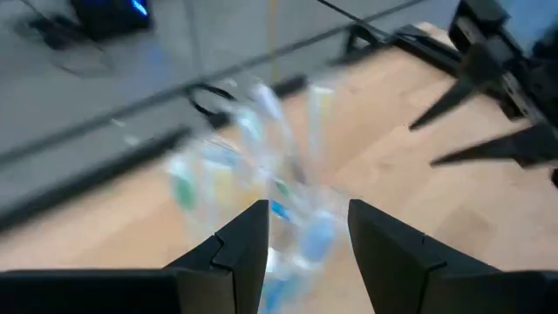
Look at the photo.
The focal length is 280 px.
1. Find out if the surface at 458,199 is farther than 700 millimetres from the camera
no
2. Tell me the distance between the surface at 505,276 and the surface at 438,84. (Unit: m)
The vector from the surface at 505,276 to the surface at 438,84 has a length of 0.600 metres.
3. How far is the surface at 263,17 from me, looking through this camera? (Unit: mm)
The surface at 263,17 is at a depth of 2444 millimetres.
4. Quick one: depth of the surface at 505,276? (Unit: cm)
In this image, the depth of the surface at 505,276 is roughly 4.0 centimetres.
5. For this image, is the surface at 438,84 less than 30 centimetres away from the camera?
no
